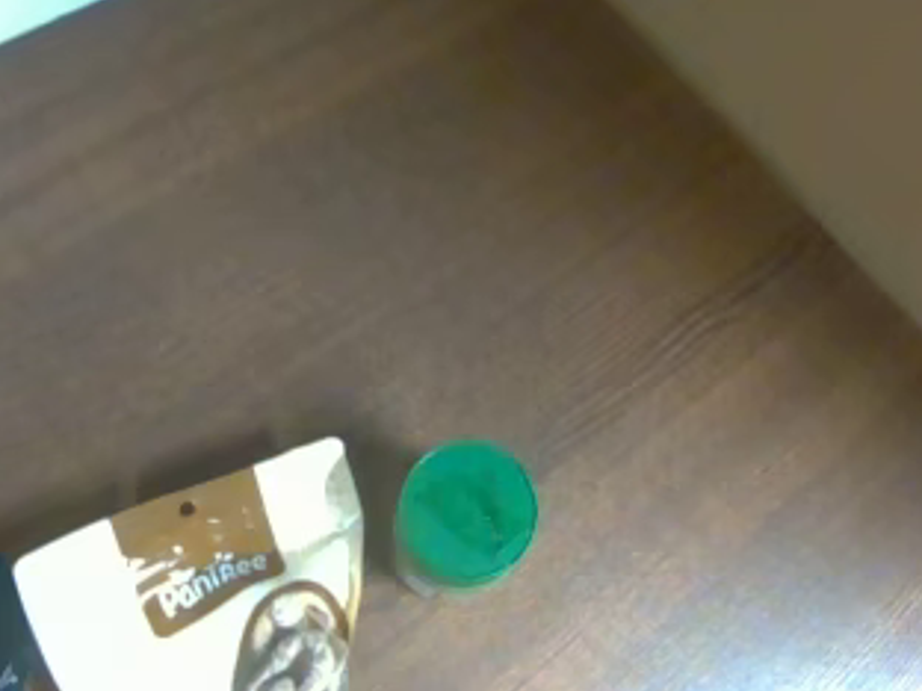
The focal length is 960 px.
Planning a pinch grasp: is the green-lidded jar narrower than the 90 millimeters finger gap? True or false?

True.

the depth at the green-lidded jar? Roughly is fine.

452 millimeters.

